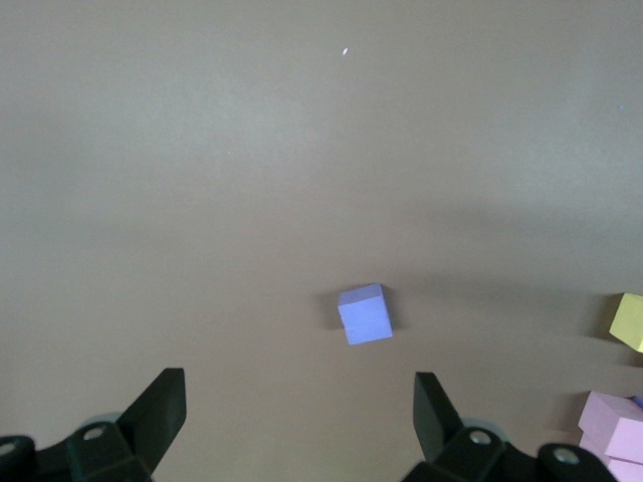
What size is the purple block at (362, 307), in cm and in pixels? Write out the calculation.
Actual size: about 7.2 cm
Edges: (357, 289), (371, 340)
Size in the image = sqrt((371 - 357)^2 + (340 - 289)^2) = 53 px
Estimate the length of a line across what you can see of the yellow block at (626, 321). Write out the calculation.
Actual size: about 7.0 cm
Edges: (626, 293), (626, 343)
Size in the image = 343 - 293 = 50 px
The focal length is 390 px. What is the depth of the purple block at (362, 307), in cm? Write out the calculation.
Depth = focal length * actual size / size in the image = 390 * 7.2 / 53 = 53.0 cm
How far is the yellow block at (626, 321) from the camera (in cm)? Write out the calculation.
Depth = focal length * actual size / size in the image = 390 * 7.0 / 50 = 54.6 cm
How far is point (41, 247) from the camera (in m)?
0.60
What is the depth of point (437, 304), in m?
0.57
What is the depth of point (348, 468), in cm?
63.8
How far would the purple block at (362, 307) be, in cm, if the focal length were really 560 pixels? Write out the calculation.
Depth = focal length * actual size / size in the image = 560 * 7.2 / 53 = 76.1 cm
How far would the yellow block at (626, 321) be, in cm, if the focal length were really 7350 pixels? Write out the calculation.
Depth = focal length * actual size / size in the image = 7350 * 7.0 / 50 = 1029.0 cm
